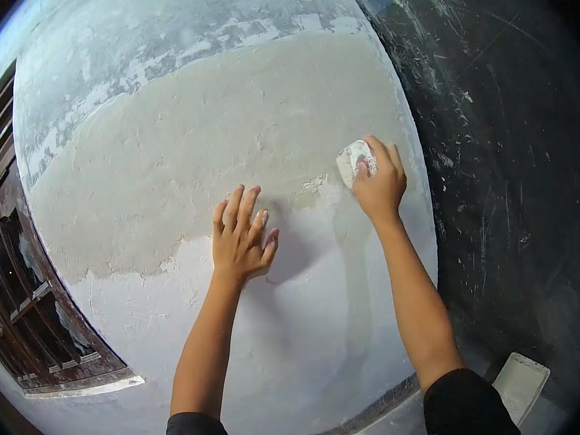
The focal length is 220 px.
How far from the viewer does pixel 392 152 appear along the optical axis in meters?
0.31

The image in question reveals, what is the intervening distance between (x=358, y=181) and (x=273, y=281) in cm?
24.1

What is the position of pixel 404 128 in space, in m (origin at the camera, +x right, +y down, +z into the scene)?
(0.275, -0.215, 0.452)

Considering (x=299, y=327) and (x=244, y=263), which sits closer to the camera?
(x=244, y=263)

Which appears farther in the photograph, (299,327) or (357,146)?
(299,327)

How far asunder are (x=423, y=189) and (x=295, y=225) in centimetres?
36.2

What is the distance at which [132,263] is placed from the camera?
318 mm

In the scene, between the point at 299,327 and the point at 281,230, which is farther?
the point at 299,327

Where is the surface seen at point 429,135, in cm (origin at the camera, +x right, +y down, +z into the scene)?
(40.7, -24.2, 52.3)

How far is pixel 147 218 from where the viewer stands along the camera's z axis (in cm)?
31.8

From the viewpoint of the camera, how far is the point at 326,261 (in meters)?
0.44

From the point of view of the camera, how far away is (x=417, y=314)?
25.6 cm

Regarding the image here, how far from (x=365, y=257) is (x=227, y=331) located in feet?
1.09

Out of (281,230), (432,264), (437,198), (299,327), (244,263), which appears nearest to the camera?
(244,263)

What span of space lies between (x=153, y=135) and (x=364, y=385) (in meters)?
0.96

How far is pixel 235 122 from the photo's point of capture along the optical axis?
33.9 centimetres

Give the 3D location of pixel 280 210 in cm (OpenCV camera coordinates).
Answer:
(-1.7, -1.3, 39.3)

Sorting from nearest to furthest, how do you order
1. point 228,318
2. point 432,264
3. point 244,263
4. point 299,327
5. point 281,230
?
1. point 228,318
2. point 244,263
3. point 281,230
4. point 299,327
5. point 432,264

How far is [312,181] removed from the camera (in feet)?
1.33

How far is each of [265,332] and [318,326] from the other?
0.13m

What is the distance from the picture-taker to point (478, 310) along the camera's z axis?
2.219 ft

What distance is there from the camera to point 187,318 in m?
0.36

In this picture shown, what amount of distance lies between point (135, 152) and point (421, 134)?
70.9cm
